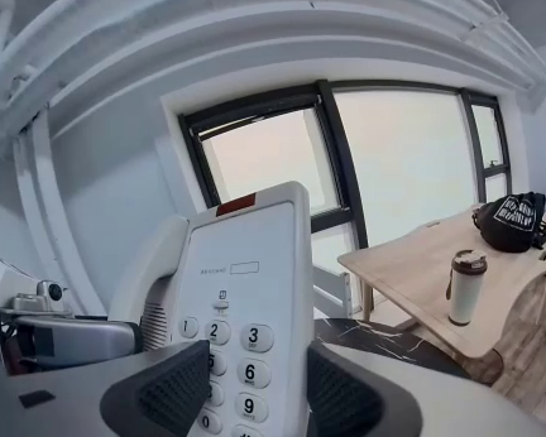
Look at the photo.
For this image, determine the depth of the telephone seen at (244, 339). Report lengths in millimetres. No need to be exact. Write numbers in words. If it isn't there, say "N/A".
Eighty-three millimetres.

Estimate the camera's range to point (378, 214). Report lengths in millimetres. No need to be exact. Write numbers in words.
One thousand three hundred thirty-six millimetres.

Looking at this photo, what's the depth of point (233, 329) in millimetres? No need to be exact. Write numbers in words.
Eighty-seven millimetres.

